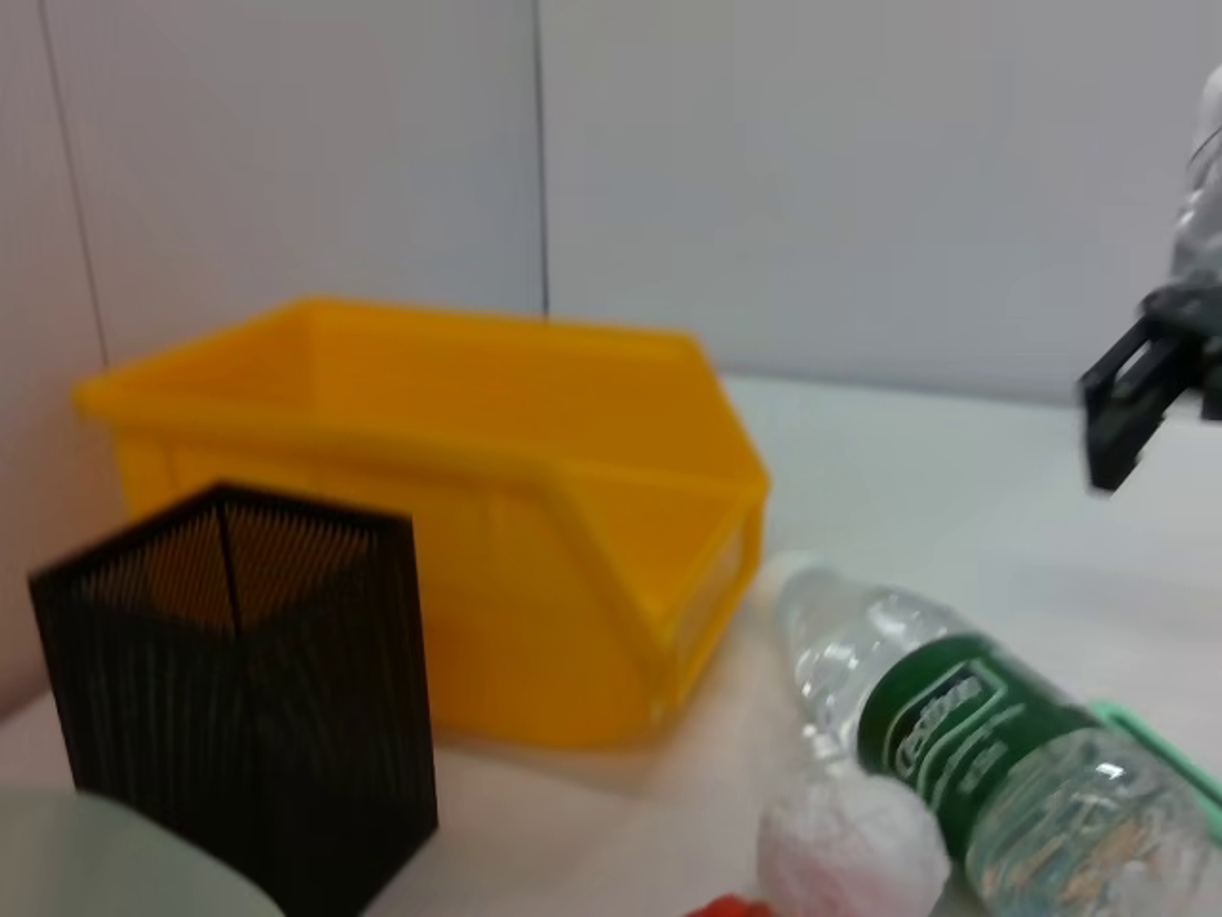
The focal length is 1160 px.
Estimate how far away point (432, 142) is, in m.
0.671
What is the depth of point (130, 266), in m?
0.462
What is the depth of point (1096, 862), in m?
0.296
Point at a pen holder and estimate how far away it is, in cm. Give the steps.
Position in the image: (239, 707)
Endpoints: (60, 721), (425, 688)
Span in pixels = √((425 - 60)² + (721 - 688)²) = 366 px
Physical span ≈ 9.6 cm
Distance = focal length · physical span / span in pixels = 1160 · 9.6 / 366 = 30.4 cm
